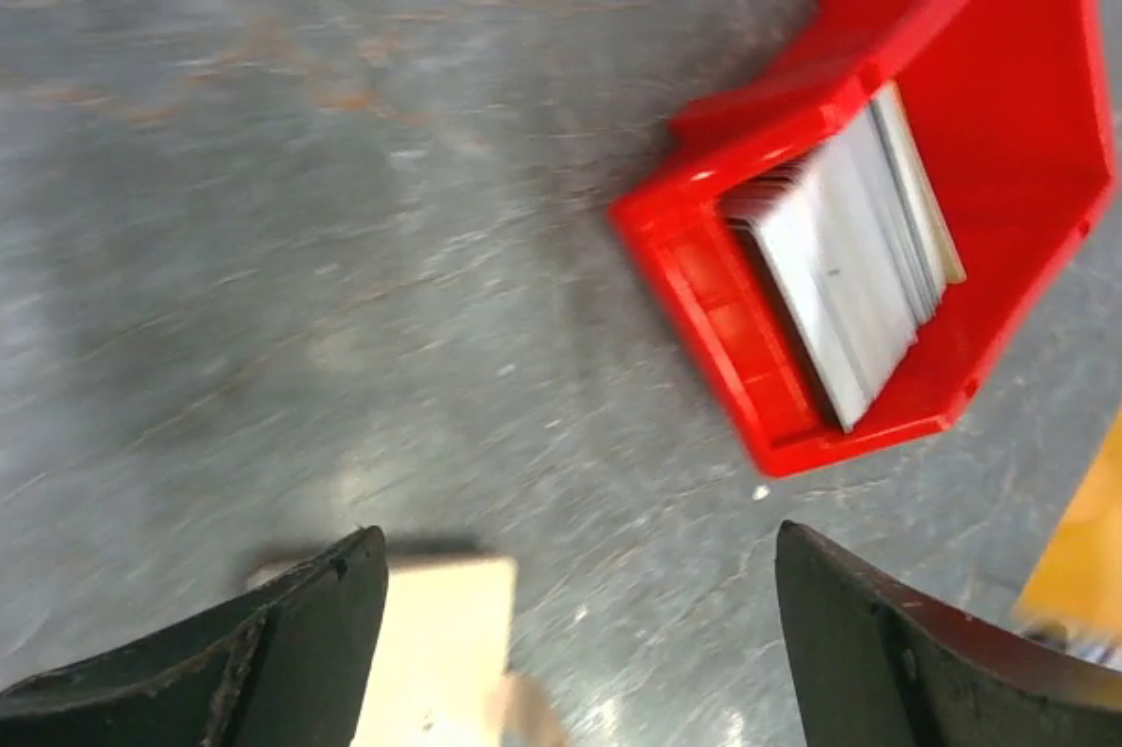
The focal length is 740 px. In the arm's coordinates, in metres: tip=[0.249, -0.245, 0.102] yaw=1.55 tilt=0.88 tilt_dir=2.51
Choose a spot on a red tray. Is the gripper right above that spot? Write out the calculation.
Red tray: pixel (1000, 79)
Spot straight below the gripper: (408, 471)
Gap right in the picture ≈ 0.225 m
Gap up in the picture ≈ 0.137 m
Picture right, in the arm's axes = (cos(yaw), sin(yaw)) = (cos(1.55), sin(1.55)) = (0.021, 1.000)
Picture up, in the arm's axes = (-sin(yaw), cos(yaw)) = (-1.000, 0.021)
Move = gap right * picture right + gap up * picture up = 0.225 * (0.021, 1.000) + 0.137 * (-1.000, 0.021) = (-0.132, 0.228) m
New position = tip + move = (0.249, -0.245) + (-0.132, 0.228) = (0.117, -0.017) m
Length of the move = sqrt((-0.132)^2 + 0.228^2) = 0.263 m
Lined up (within 0.02 m)? 0.263 >= 0.02, so no
